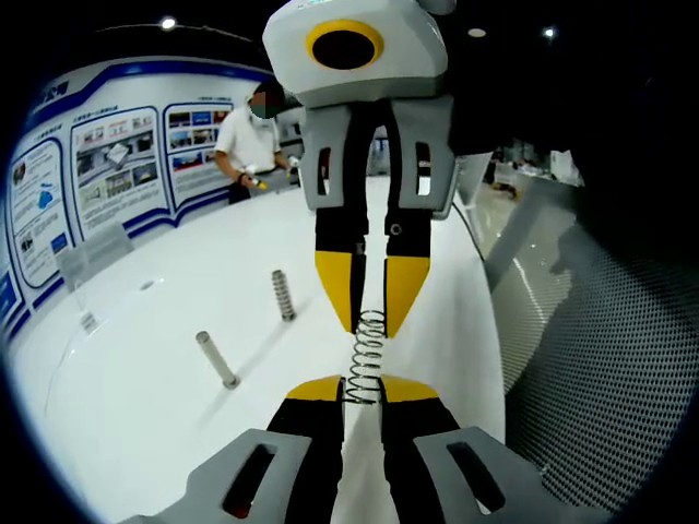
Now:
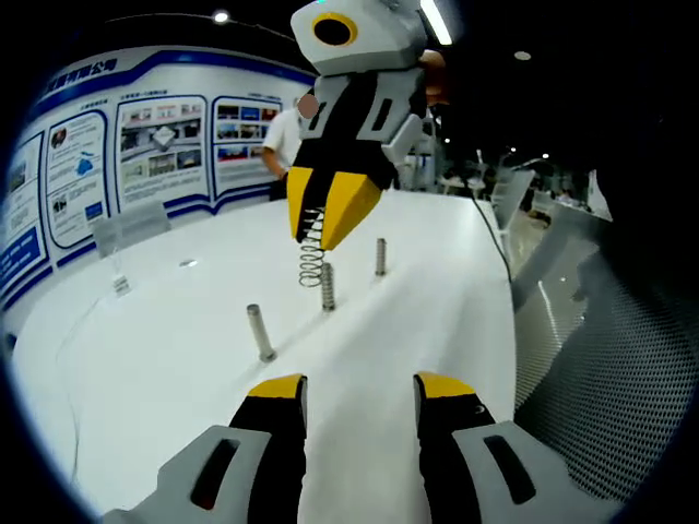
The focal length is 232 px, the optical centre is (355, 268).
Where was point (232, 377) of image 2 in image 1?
[201, 408]
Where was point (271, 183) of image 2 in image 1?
[228, 187]
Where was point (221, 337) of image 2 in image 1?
[185, 365]
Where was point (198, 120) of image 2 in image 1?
[150, 132]
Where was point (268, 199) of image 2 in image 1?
[227, 203]
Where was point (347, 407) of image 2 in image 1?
hidden
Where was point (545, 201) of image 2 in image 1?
[508, 172]
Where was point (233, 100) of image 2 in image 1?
[183, 107]
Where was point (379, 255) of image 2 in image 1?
hidden
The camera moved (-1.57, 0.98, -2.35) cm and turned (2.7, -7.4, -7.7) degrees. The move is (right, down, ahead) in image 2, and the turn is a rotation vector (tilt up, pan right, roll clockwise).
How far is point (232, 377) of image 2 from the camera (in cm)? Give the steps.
Same point in image 1: (201, 408)
Lens distortion: too large to triangulate
Estimated depth ~ 17.3 cm
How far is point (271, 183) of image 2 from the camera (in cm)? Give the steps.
Same point in image 1: (228, 187)
Lens distortion: too large to triangulate
Estimated depth ~ 248.4 cm
